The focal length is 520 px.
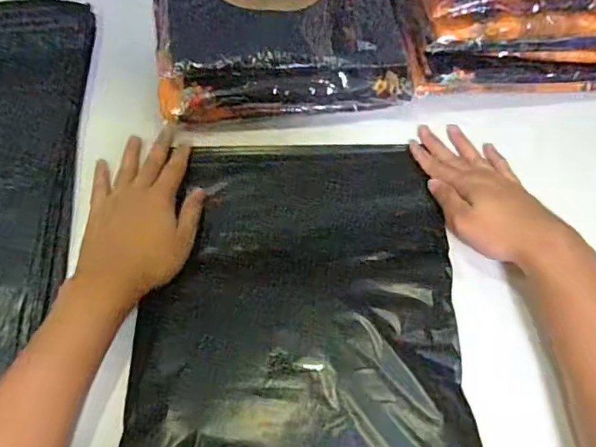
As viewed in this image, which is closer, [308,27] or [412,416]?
[412,416]

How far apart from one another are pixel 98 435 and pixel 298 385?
0.169 metres

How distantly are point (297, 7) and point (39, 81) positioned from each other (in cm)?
29.9

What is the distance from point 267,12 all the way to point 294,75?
75 millimetres

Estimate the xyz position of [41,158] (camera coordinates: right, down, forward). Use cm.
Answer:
(-26.4, -6.7, 53.4)

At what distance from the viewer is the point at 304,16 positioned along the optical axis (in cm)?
53.8

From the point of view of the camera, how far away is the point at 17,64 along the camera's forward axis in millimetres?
581

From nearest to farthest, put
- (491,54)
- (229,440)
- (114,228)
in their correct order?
(229,440)
(114,228)
(491,54)

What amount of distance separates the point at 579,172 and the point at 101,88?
534mm

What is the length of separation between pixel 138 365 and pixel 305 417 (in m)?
0.143

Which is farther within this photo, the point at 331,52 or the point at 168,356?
the point at 331,52

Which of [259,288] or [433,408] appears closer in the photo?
[433,408]

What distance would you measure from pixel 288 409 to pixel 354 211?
0.188 meters

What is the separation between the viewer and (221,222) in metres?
0.504

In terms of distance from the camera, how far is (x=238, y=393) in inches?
16.31

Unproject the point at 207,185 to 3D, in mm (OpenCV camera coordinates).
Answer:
(-91, -38, 523)

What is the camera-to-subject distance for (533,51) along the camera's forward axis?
1.684 feet

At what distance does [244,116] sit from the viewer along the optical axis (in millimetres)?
534

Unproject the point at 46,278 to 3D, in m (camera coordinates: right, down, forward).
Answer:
(-0.230, 0.049, 0.481)

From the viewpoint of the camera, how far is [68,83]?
22.92 inches

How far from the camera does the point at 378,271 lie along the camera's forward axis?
46.4cm

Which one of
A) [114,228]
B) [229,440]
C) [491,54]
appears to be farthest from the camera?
[491,54]

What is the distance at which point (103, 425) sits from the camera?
1.432 feet
